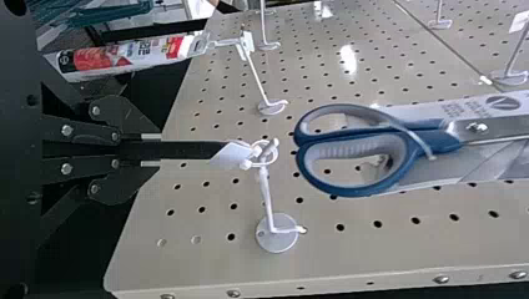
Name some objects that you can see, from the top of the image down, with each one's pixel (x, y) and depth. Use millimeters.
white metal hook: [438, 24], 440 mm
white metal hook: [266, 45], 462 mm
white metal hook: [243, 45], 285 mm
white metal hook: [507, 76], 318 mm
blue-handled scissors: [403, 142], 145 mm
white metal hook: [276, 232], 209 mm

